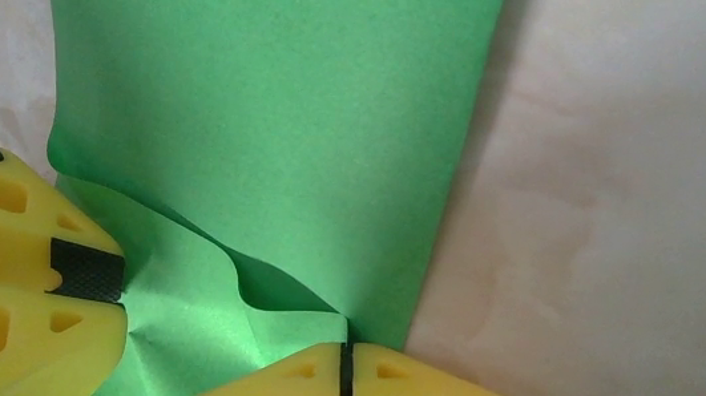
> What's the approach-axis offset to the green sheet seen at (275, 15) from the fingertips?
1.6 cm forward.
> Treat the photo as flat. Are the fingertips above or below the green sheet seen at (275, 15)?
The fingertips appear below the green sheet seen at (275, 15) in the photo.
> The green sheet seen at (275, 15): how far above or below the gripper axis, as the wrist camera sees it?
5.9 cm up relative to the gripper axis.
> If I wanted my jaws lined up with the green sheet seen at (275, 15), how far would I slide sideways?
1.2 cm left, approximately.
